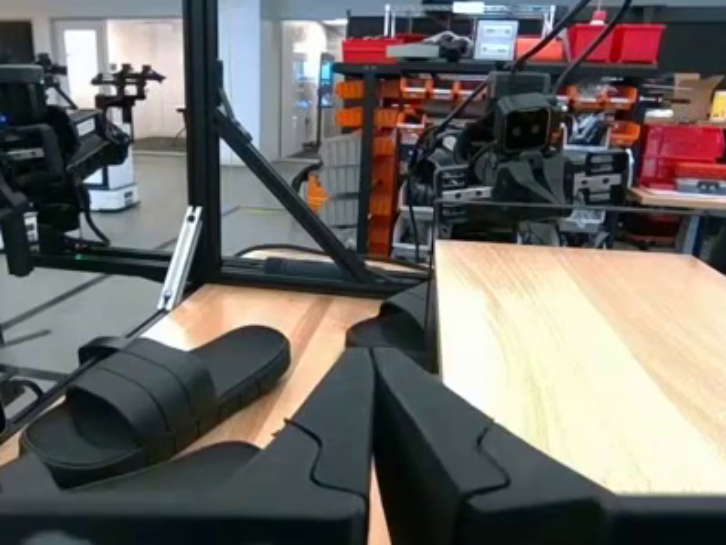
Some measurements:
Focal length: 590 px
Q: what depth is point (x=533, y=160) at
A: approximately 56.1cm
Q: What's nearer the camera in this picture, point (x=591, y=119) or point (x=11, y=161)?
A: point (x=11, y=161)
Q: Between point (x=149, y=262) and point (x=269, y=372), what's closest to the camera?
A: point (x=269, y=372)
Q: how far behind point (x=132, y=443), depth-wise, is point (x=132, y=46)?
A: approximately 405.8cm
Q: How distant is point (x=269, y=372) from point (x=132, y=443)?
A: approximately 14.1cm
Q: What distance separates point (x=591, y=119) from point (x=132, y=46)?
A: approximately 374.1cm
Q: how far between point (x=533, y=160) and point (x=149, y=262)
A: approximately 52.4cm
